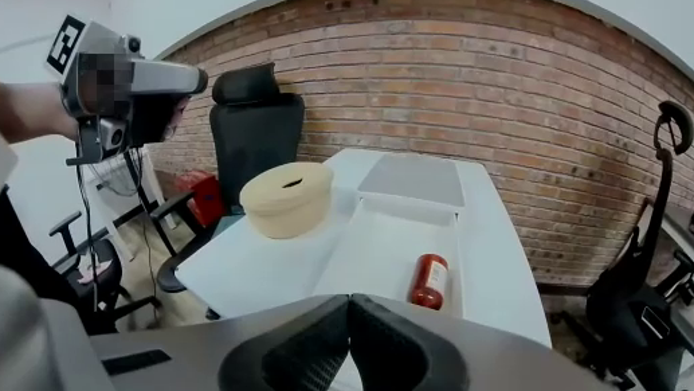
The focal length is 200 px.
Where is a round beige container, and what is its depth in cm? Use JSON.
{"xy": [283, 195], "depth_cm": 36.1}
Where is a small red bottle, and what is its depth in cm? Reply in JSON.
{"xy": [428, 278], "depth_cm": 23.6}
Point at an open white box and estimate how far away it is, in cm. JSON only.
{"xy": [367, 242], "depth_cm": 35.3}
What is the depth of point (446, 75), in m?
0.671
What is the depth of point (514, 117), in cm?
64.4
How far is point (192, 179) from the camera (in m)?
1.280
